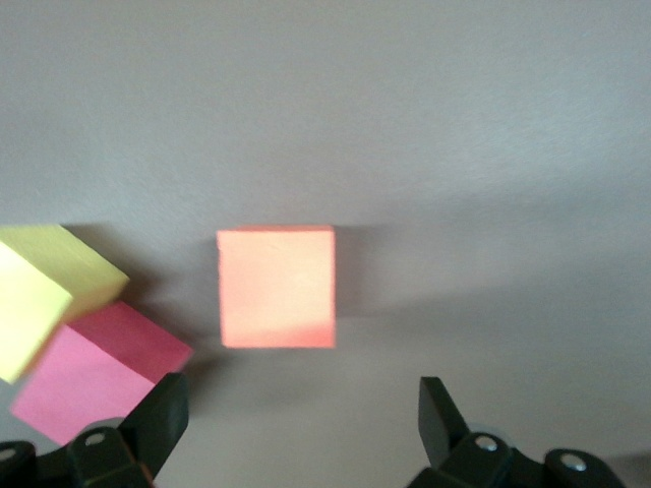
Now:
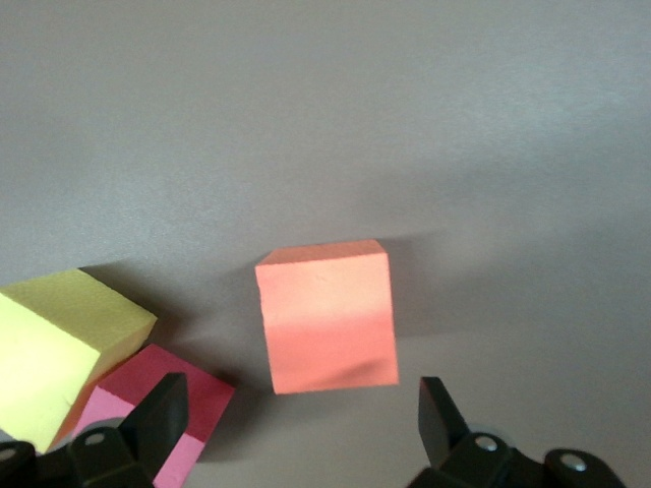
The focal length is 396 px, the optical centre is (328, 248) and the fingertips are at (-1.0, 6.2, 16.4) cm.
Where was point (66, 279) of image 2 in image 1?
[49, 233]
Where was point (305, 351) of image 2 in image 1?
[254, 311]
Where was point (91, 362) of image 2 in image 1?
[63, 304]
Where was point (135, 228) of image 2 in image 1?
[118, 194]
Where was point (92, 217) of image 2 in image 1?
[78, 179]
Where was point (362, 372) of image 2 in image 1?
[302, 334]
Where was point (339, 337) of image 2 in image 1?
[285, 302]
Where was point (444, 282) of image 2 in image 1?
[387, 271]
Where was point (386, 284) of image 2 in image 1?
[329, 257]
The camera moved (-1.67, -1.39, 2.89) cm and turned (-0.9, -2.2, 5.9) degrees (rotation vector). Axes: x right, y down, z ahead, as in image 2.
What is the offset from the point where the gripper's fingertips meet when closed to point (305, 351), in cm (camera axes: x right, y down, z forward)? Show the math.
In image 1: (254, 311)
Lens distortion: small
Corrected for the turn = (254, 311) rotated by (0.9, 2.2, -5.9) degrees = (276, 311)
Shift in y = 311 − 351 = -40 px
Pixels from centre = 311 − 248 = 63 px
Depth = (focal length × move down − pixels from centre × move ahead) / shift = (396 × (-1.39) − 63 × 2.89) / (-40) = (-550.44 − 182.07) / (-40) = -732.51 / (-40) = 18.3 cm
Right of the camera = (x − centre x) × depth / focal length = (305 − 328) × 18.3 / 396 = -1.1 cm
Down from the camera = (y − centre y) × depth / focal length = (351 − 248) × 18.3 / 396 = 4.8 cm
From the fingertips = (right, down, depth) − fingertips = (-1.1, 4.8, 18.3) − (-1.0, 6.2, 16.4) = (-0.1, -1.4, 1.9) cm
Between the fingers? no
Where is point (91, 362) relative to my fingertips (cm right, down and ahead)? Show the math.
In image 1: (63, 304)
Lens distortion: small
Corrected for the turn = (63, 304) rotated by (0.9, 2.2, -5.9) degrees = (92, 322)
Shift in y = 322 − 362 = -40 px
Pixels from centre = 322 − 248 = 74 px
Depth = (focal length × move down − pixels from centre × move ahead) / shift = (396 × (-1.39) − 74 × 2.89) / (-40) = (-550.44 − 213.86) / (-40) = -764.3 / (-40) = 19.1 cm
Right of the camera ≈ -11.6 cm
Down from the camera ≈ 5.6 cm
From the fingertips = (right, down, depth) − fingertips = (-11.6, 5.6, 19.1) − (-1.0, 6.2, 16.4) = (-10.6, -0.6, 2.7) cm
Between the fingers? no
